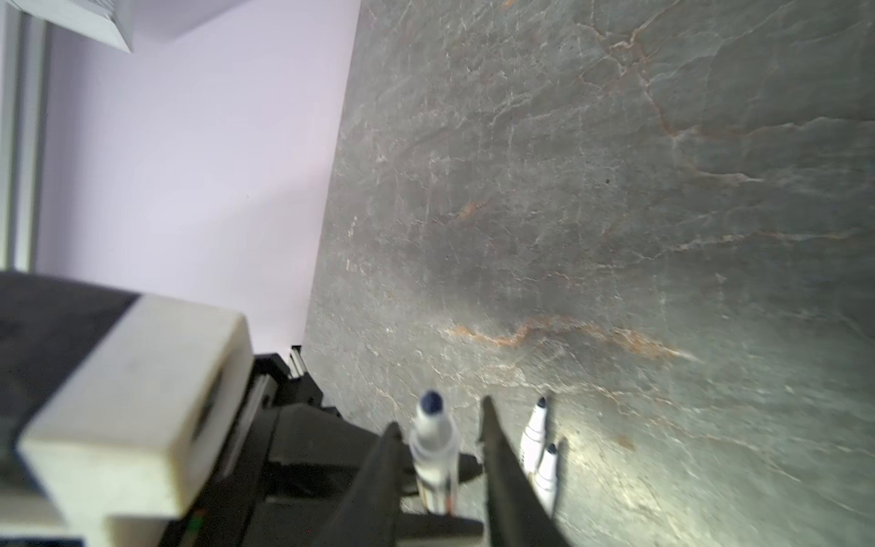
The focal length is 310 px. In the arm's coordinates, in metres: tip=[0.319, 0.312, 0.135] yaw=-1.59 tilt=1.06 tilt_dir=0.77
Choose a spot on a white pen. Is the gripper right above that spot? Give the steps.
White pen: at (533, 441)
Spot straight below the gripper: (439, 438)
Gap right in the image ≈ -0.046 m (measured in the arm's xy plane; from this camera angle, the point appears right of the landing spot)
Gap up in the image ≈ -0.035 m
Image right, in the arm's axes = (cos(yaw), sin(yaw)) = (cos(-1.59), sin(-1.59)) = (-0.019, -1.000)
Image up, in the arm's axes = (-sin(yaw), cos(yaw)) = (1.000, -0.019)
Move = gap right × image right + gap up × image up = -0.046 × (-0.019, -1.000) + (-0.035) × (1.000, -0.019) = (-0.034, 0.047) m
New position = tip + move = (0.319, 0.312) + (-0.034, 0.047) = (0.285, 0.359) m
Distance to move = √((-0.034)² + 0.047²) = 0.058 m
Lined up (within 0.02 m)? 0.058 ≥ 0.02, so no
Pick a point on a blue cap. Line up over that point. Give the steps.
Blue cap: at (429, 401)
Spot straight below the gripper: (439, 438)
Gap right in the image ≈ 0.018 m (measured in the arm's xy plane; from this camera angle, the point appears left of the landing spot)
Gap up in the image ≈ 0.015 m
Image right, in the arm's axes = (cos(yaw), sin(yaw)) = (cos(-1.59), sin(-1.59)) = (-0.019, -1.000)
Image up, in the arm's axes = (-sin(yaw), cos(yaw)) = (1.000, -0.019)
Move = gap right × image right + gap up × image up = 0.018 × (-0.019, -1.000) + 0.015 × (1.000, -0.019) = (0.015, -0.018) m
New position = tip + move = (0.319, 0.312) + (0.015, -0.018) = (0.334, 0.294) m
Distance to move = √(0.015² + (-0.018)²) = 0.023 m
Lined up before moving (within 0.02 m)? 0.023 ≥ 0.02, so no
